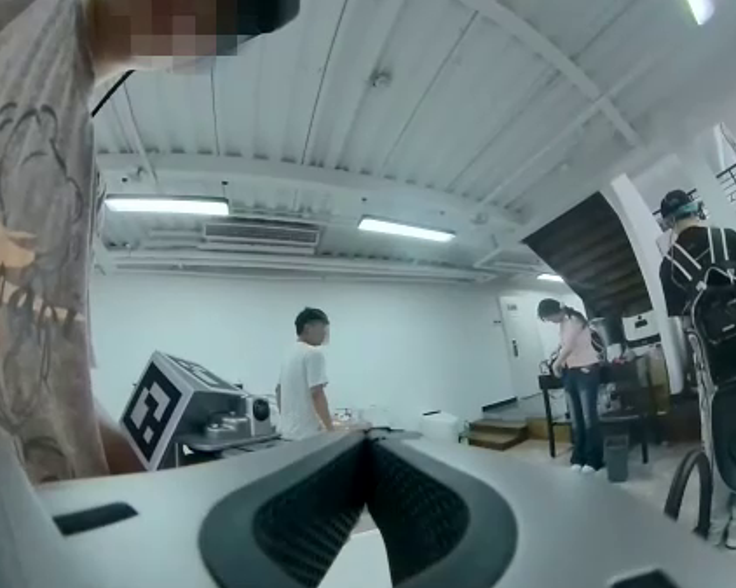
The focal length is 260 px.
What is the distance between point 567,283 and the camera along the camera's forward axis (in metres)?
3.686

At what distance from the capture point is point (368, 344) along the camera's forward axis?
3.602 metres

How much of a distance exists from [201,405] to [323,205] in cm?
281.7

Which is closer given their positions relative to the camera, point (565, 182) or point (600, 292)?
point (565, 182)

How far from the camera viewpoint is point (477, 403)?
152.51 inches

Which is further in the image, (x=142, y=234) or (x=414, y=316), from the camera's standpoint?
(x=414, y=316)

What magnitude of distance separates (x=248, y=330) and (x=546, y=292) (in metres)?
5.952

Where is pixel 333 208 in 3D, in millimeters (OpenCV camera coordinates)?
(-374, -948, 2823)

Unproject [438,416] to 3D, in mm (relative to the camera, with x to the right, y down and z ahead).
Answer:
(940, 1615, 3232)

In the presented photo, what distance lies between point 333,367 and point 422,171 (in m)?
2.537

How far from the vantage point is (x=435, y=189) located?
2656mm

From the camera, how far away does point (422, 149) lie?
212.6 cm

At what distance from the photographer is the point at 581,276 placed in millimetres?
3457

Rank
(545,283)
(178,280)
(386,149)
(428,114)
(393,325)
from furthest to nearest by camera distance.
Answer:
1. (545,283)
2. (393,325)
3. (178,280)
4. (386,149)
5. (428,114)

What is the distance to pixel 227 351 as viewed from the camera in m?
2.956

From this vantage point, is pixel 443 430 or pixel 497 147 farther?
pixel 443 430

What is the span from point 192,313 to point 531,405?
529.3 cm

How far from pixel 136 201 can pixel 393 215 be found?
260.0 centimetres

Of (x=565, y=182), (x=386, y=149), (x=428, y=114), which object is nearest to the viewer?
(x=428, y=114)

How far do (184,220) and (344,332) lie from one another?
2.431 meters

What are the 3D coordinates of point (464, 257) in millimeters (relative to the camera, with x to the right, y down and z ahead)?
(1608, -613, 4216)

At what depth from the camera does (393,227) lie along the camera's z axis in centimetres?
264.3

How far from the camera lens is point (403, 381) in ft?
11.794
